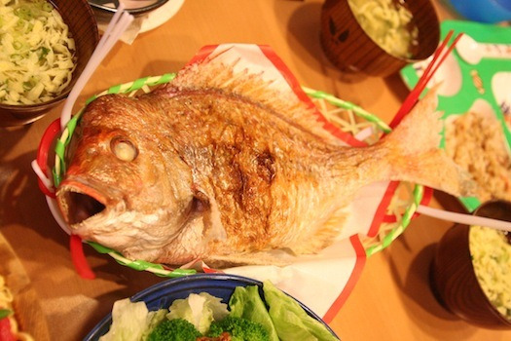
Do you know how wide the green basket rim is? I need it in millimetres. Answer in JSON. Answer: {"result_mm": 161}
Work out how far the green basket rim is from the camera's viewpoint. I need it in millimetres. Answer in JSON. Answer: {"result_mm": 628}
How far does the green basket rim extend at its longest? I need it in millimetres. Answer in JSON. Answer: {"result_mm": 295}
